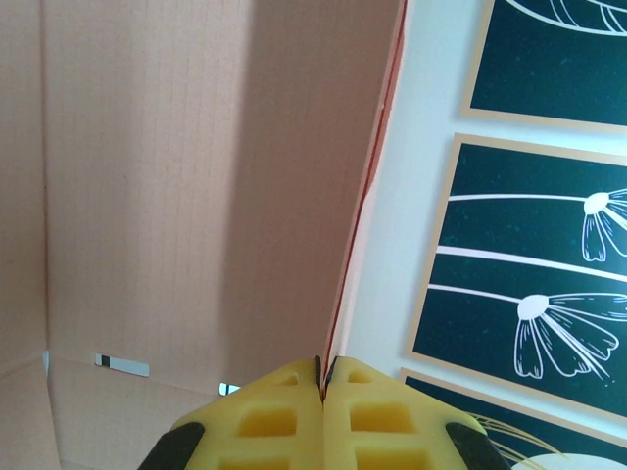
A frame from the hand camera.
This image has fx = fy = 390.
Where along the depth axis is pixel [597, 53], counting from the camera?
About 42.7 cm.
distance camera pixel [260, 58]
It's about 10.5 cm away.
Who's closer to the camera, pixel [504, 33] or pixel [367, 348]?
Pixel [504, 33] is nearer the lens.
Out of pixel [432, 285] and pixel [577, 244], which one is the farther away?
Pixel [432, 285], by depth.
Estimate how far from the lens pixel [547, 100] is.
Roughly 45.2 cm from the viewpoint.
